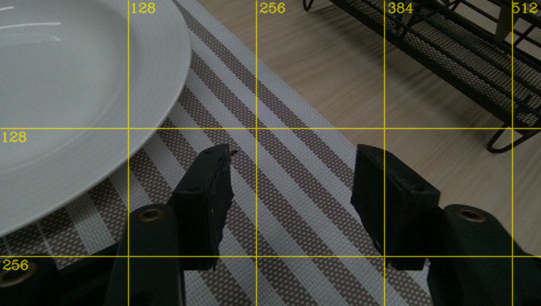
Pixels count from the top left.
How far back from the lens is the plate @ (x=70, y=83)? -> 168 mm
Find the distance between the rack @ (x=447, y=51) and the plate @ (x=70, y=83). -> 245 mm
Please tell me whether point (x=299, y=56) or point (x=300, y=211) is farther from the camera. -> point (x=299, y=56)
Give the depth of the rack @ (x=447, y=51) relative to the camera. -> 187 mm
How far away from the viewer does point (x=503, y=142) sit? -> 195 mm
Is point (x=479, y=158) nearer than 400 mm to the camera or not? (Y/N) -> Y
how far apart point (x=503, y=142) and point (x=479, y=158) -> 30 mm
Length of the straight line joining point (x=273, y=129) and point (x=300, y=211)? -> 55 mm
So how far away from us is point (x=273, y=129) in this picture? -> 175 mm
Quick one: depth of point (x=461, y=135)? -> 194 mm
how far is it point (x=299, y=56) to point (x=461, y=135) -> 131 mm
